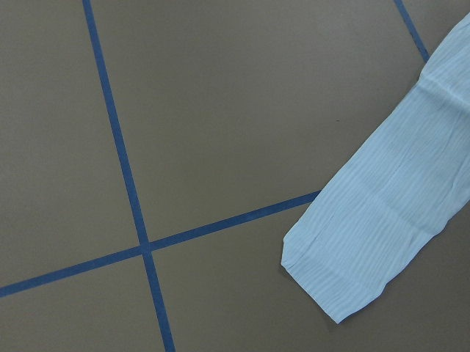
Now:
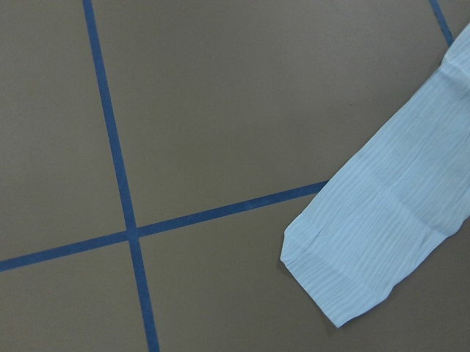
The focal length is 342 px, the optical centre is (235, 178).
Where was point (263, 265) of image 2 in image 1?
[266, 271]
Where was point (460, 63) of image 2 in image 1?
[436, 77]
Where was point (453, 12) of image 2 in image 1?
[426, 30]
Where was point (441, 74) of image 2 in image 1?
[419, 88]
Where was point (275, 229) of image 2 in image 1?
[275, 237]
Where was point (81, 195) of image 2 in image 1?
[98, 215]
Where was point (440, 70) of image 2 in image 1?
[418, 84]
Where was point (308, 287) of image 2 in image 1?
[308, 288]
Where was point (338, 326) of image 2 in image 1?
[337, 322]
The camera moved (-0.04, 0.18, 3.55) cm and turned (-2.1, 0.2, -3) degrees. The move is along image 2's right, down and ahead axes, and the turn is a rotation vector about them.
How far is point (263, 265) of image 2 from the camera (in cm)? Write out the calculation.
In image 1: (266, 271)
Lens distortion: small
With the camera's turn undone = (266, 271) rotated by (2.1, -0.2, 3) degrees = (260, 259)
Shift in y = 259 - 265 = -6 px, too small to triangulate
Depth by eye ≈ 34.0 cm
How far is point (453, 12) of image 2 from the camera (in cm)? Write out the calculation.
In image 1: (426, 30)
Lens distortion: small
With the camera's turn undone = (426, 30) rotated by (2.1, -0.2, 3) degrees = (435, 26)
Shift in x = 435 - 453 = -18 px
Pixels from centre = 435 - 235 = 200 px
Depth = (focal length * move right - pixels from centre * move ahead) / shift = (342 * (-0.04) - 200 * 3.55) / (-18) = (-13.68 - 710) / (-18) = -723.68 / (-18) = 40.2 cm
